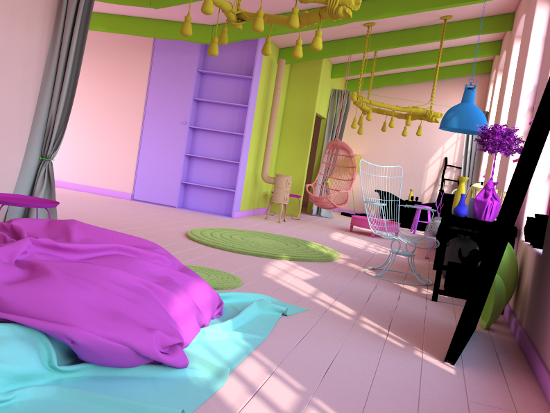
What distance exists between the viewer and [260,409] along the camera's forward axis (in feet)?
8.90

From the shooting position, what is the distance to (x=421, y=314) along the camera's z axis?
5.09 metres

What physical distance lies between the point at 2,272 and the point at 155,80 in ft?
26.5

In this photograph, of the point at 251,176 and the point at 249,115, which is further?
the point at 251,176

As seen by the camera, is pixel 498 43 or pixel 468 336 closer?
pixel 468 336

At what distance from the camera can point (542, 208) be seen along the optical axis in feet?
18.0

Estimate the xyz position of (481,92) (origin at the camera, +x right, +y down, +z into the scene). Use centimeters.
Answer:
(487, -268, 1427)

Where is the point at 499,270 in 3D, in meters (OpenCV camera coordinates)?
(1.85, 0.53, 4.99)

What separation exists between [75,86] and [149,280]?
3130 mm

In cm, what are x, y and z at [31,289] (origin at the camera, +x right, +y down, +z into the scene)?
(-105, 36, 271)

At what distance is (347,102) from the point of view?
13.3 metres

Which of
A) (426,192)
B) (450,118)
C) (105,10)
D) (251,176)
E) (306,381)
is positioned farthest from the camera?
(426,192)

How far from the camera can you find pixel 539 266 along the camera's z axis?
4.37 metres

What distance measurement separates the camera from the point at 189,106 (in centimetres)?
1031

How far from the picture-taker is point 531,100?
7.37 m

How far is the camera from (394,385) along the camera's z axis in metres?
3.26

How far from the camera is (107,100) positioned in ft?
35.1

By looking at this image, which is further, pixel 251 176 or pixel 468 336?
pixel 251 176

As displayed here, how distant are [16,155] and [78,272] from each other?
2.95 meters

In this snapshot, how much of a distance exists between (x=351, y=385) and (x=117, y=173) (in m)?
8.29

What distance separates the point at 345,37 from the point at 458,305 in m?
6.45

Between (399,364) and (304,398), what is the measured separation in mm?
960

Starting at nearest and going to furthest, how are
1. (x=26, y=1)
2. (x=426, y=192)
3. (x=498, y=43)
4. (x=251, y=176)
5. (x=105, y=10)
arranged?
(x=26, y=1), (x=105, y=10), (x=251, y=176), (x=498, y=43), (x=426, y=192)
